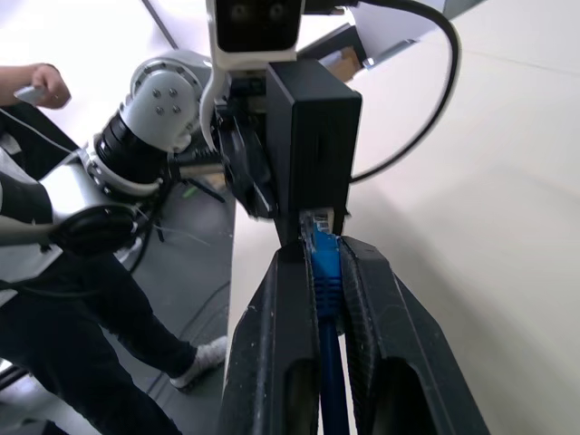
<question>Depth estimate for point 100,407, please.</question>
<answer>0.792 meters</answer>
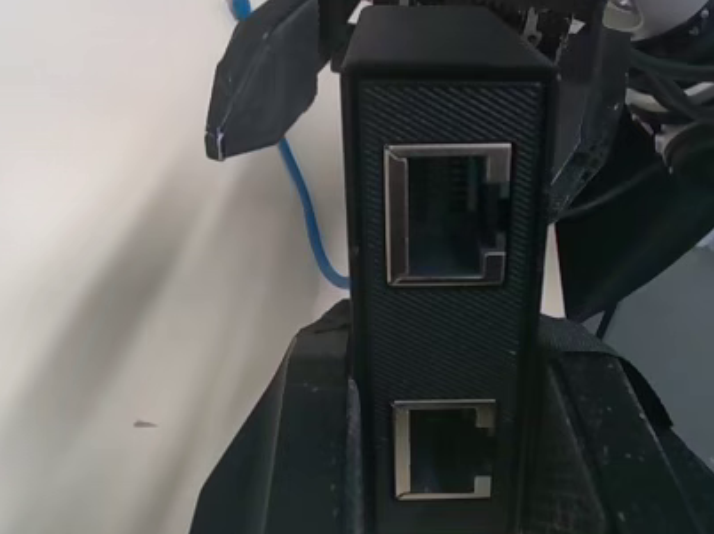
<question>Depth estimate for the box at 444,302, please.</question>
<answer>0.076 meters</answer>
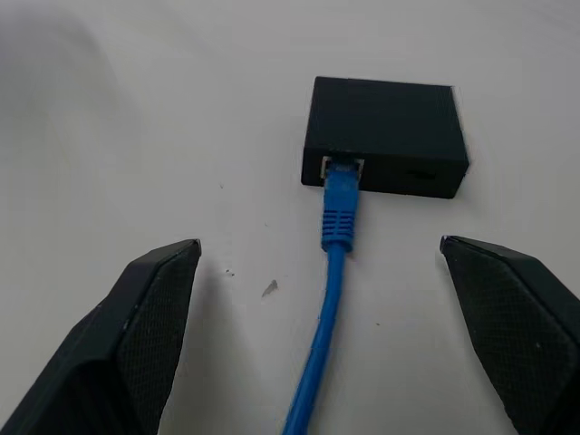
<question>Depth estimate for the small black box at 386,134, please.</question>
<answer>0.127 meters</answer>
